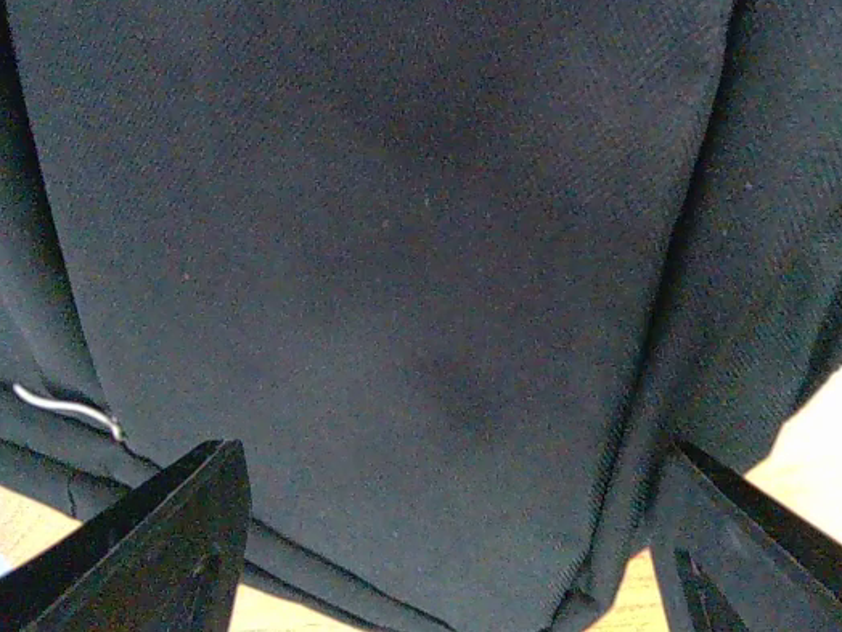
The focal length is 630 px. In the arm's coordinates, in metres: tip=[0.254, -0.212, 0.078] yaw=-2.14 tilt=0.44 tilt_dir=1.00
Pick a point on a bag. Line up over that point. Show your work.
Bag: at (458, 188)
Spot straight below the gripper: (480, 428)
Gap right in the picture ≈ -0.005 m
Gap up in the picture ≈ 0.041 m
Picture right, in the arm's axes = (cos(yaw), sin(yaw)) = (cos(-2.14), sin(-2.14)) = (-0.539, -0.842)
Picture up, in the arm's axes = (-sin(yaw), cos(yaw)) = (0.842, -0.539)
Move = gap right · picture right + gap up · picture up = -0.005 · (-0.539, -0.842) + 0.041 · (0.842, -0.539) = (0.037, -0.018) m
Goal = tip + move = (0.254, -0.212) + (0.037, -0.018) = (0.291, -0.230) m
Length of the move = √(0.037² + (-0.018)²) = 0.041 m
Lined up already (within 0.02 m)? 0.041 ≥ 0.02, so no
